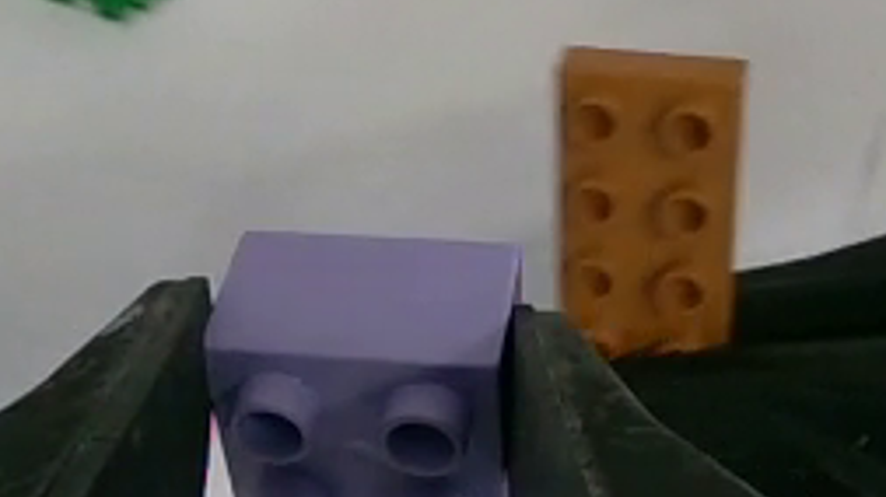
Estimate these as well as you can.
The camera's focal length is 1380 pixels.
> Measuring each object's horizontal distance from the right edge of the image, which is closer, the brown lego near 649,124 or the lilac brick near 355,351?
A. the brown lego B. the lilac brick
A
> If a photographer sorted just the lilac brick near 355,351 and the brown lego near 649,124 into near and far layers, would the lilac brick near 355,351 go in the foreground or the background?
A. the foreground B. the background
A
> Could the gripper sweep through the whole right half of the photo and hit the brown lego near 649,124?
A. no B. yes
B
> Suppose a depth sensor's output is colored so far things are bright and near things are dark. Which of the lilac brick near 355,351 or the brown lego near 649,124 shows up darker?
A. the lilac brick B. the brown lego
A
